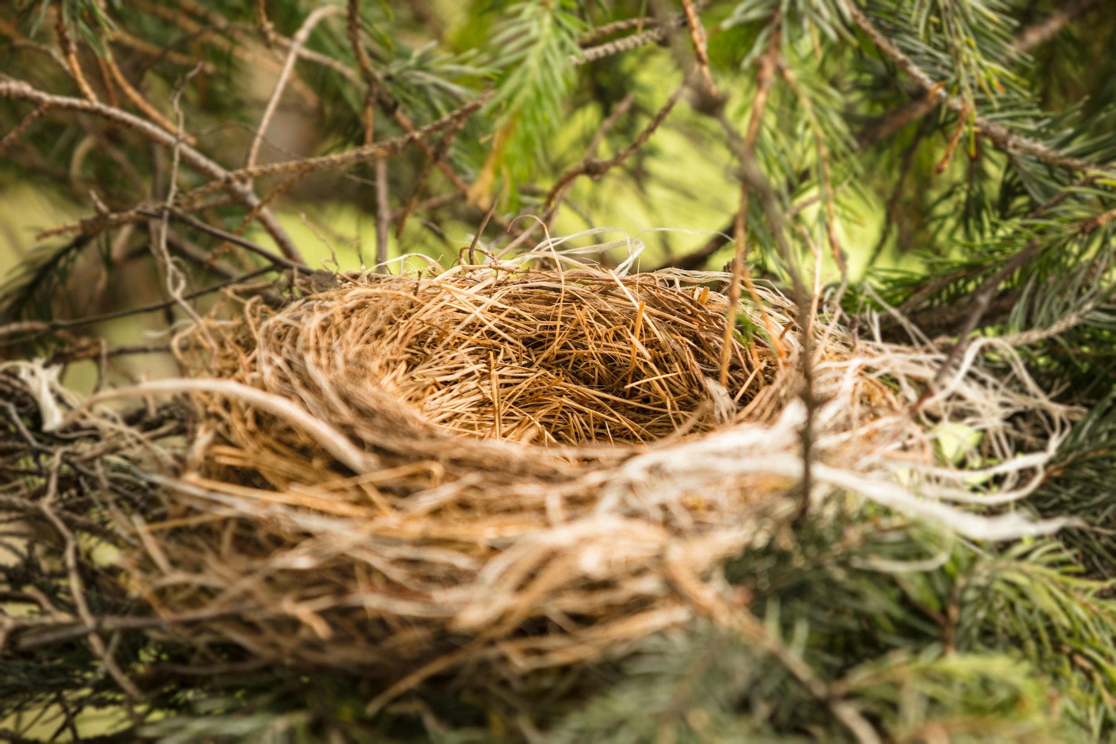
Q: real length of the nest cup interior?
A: Approximately 80 millimeters
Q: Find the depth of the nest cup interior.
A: Approximately 153 millimeters
